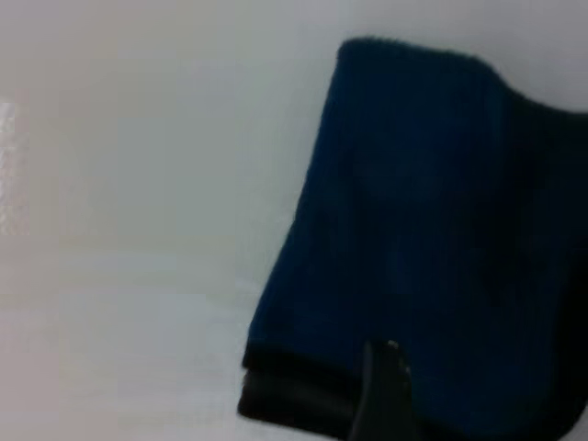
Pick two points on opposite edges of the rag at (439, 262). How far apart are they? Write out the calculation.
Physical span ≈ 10.4 cm
Edge pixels: (412, 394), (481, 63)
Span in the image = √((481 − 412)² + (394 − 63)²) = 338 px
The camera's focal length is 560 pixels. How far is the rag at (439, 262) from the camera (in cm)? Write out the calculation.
Distance from the camera = focal length × physical span / span in the image = 560 × 10.4 / 338 = 17.2 cm
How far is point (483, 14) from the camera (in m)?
0.186
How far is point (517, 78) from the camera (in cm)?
18.5
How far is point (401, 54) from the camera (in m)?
0.178
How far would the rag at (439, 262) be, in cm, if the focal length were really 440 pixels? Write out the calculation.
Distance from the camera = focal length × physical span / span in the image = 440 × 10.4 / 338 = 13.5 cm
